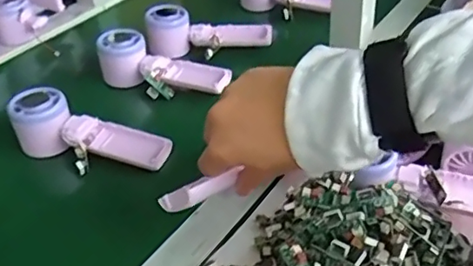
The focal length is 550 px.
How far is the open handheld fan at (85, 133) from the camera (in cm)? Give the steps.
Edge pixels: (7, 103), (158, 170)
True size: about 16.9 cm
Apparent size = sqrt((158 - 7)^2 + (170 - 103)^2) = 165 px
Depth = focal length * true size / apparent size = 550 * 16.9 / 165 = 56.3 cm
